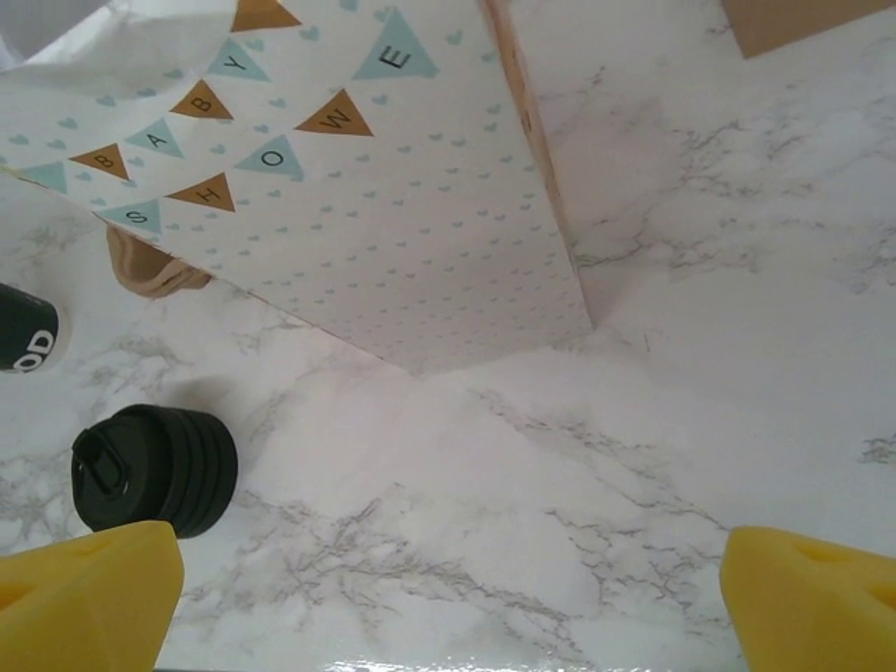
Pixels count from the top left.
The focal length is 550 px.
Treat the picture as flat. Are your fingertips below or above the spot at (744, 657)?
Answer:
above
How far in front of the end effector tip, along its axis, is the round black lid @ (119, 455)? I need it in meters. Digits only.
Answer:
0.208
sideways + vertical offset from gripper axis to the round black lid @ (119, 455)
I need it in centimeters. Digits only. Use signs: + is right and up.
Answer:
(-20.7, -13.6)
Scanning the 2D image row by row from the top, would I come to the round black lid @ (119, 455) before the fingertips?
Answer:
yes
